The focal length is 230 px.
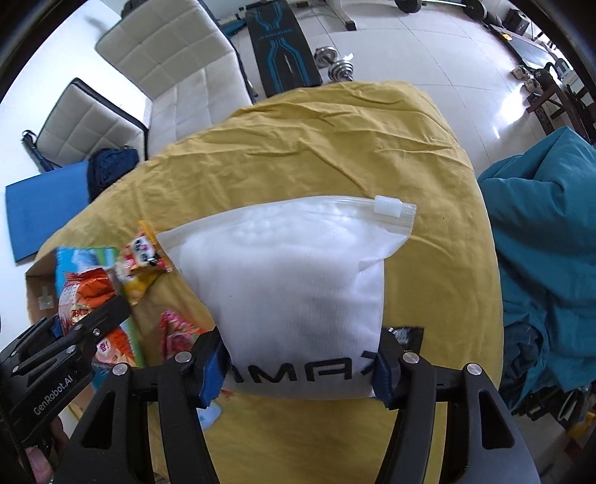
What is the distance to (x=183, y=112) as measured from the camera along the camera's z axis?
2.027 feet

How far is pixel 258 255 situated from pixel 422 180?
18.5 cm

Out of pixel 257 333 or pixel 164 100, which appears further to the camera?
pixel 164 100

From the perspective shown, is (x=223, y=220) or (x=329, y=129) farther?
(x=329, y=129)

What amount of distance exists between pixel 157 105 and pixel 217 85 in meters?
0.303

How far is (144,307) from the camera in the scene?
267 millimetres

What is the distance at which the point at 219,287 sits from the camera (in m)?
0.083

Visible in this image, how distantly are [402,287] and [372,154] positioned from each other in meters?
0.129

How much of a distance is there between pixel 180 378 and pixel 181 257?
51mm

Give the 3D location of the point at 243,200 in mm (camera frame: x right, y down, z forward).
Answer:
(-56, -55, 229)

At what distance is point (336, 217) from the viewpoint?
91mm

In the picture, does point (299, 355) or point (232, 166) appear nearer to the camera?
point (299, 355)

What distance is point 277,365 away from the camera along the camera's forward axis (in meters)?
0.079

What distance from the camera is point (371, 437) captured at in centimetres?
19.7

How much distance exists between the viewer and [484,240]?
17.5 centimetres

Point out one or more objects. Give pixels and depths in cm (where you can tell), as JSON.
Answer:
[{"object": "panda bag", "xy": [142, 261], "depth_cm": 23.4}, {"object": "orange bag", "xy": [86, 294]}, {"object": "pink snack pack", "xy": [179, 331], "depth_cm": 24.1}, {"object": "teal cushion", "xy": [547, 231]}]

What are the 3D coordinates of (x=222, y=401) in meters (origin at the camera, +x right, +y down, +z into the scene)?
(-0.097, 0.194, 0.240)

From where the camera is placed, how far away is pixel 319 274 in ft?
0.254
